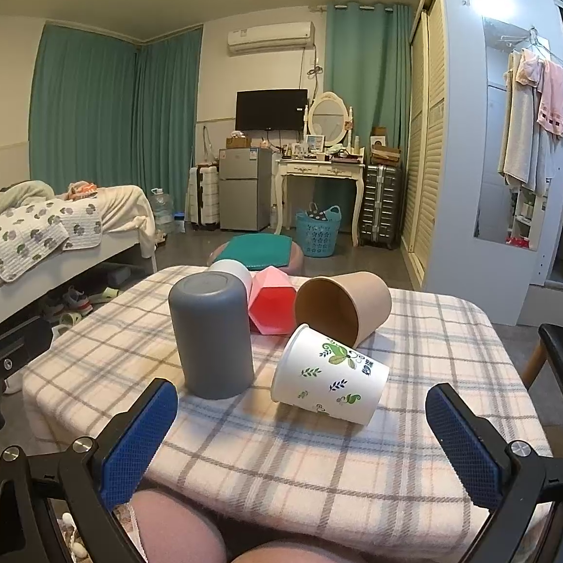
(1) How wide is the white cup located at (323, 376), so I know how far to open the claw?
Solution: about 58 millimetres
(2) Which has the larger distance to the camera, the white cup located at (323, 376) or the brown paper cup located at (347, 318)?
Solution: the brown paper cup
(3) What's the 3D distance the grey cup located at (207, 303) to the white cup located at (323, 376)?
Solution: about 104 millimetres
